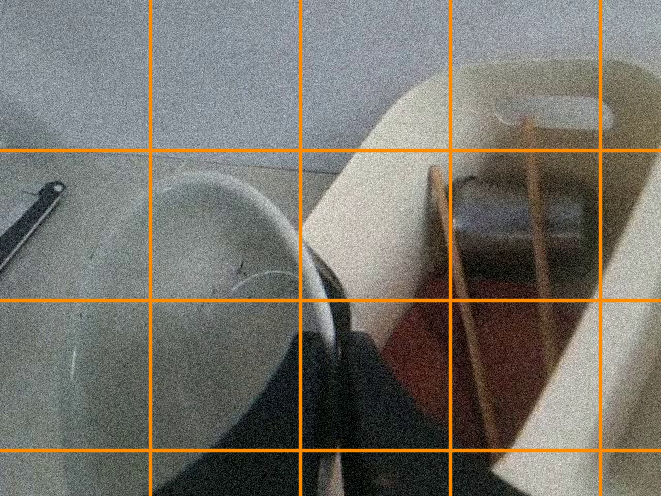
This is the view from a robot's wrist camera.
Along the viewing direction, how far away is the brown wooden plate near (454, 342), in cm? 34.9
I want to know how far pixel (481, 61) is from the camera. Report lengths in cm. 34.0
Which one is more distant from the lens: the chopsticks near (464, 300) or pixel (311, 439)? chopsticks near (464, 300)
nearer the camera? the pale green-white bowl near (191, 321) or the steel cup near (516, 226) pale green-white bowl
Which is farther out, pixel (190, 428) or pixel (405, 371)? pixel (405, 371)
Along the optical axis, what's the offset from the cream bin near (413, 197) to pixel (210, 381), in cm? -20.8
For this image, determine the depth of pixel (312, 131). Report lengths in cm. 54.5
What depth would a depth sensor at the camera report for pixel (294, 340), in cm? 11.0
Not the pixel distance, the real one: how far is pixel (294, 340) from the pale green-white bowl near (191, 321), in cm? 7.4
